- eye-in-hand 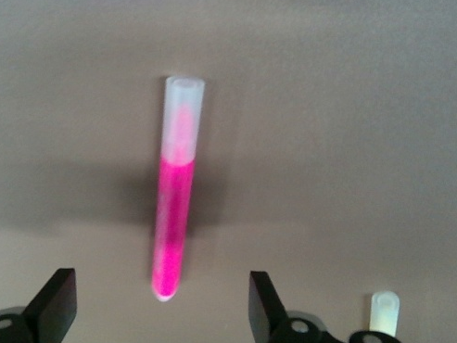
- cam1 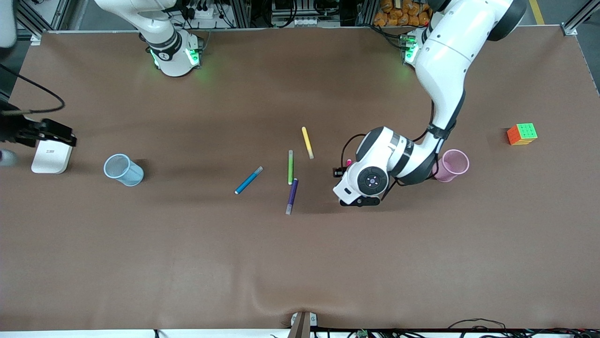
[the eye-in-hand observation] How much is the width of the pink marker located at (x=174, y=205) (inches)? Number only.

0.6

